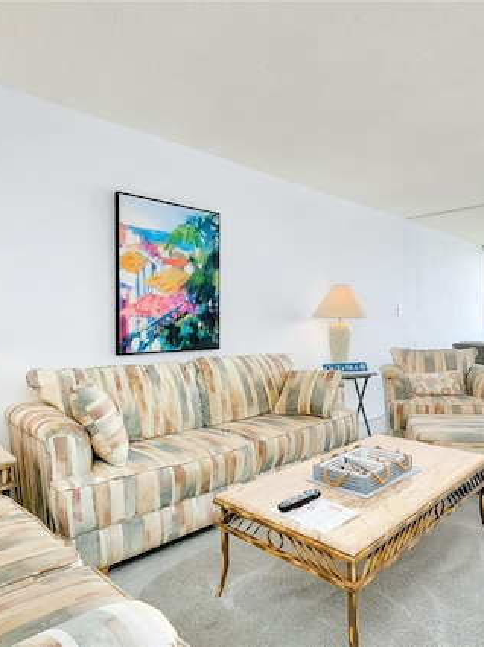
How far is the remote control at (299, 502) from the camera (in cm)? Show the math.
Opposite edges: (278, 510), (320, 491)
Actual span across the view: about 17.2 cm
Apparent span = sqrt((320 - 278)^2 + (510 - 491)^2) = 46 px
Focal length: about 450 px
Distance = focal length * actual span / apparent span = 450 * 17.2 / 46 = 168.3 cm
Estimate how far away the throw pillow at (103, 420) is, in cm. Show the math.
Opposite edges: (77, 384), (124, 465)
Actual span across the view: about 43.2 cm
Apparent span = sqrt((124 - 77)^2 + (465 - 384)^2) = 94 px
Distance = focal length * actual span / apparent span = 450 * 43.2 / 94 = 206.8 cm
